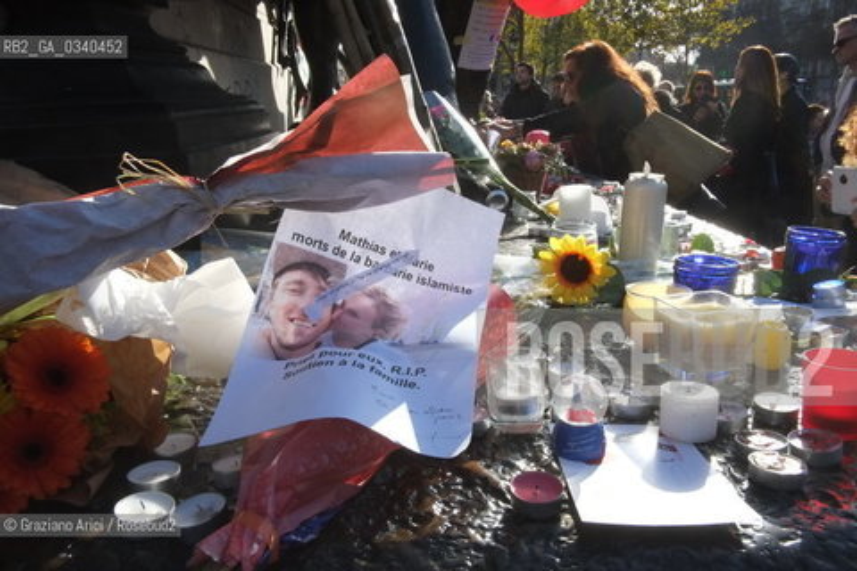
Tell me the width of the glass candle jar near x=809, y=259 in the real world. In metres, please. 0.073 metres.
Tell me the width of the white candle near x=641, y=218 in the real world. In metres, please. 0.055 metres.
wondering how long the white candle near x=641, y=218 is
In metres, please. 0.139 metres.
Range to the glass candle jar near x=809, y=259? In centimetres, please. 126.0 centimetres.
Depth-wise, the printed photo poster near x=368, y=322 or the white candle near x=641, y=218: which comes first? The printed photo poster.
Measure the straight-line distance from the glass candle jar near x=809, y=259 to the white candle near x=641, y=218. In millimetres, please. 220 millimetres.
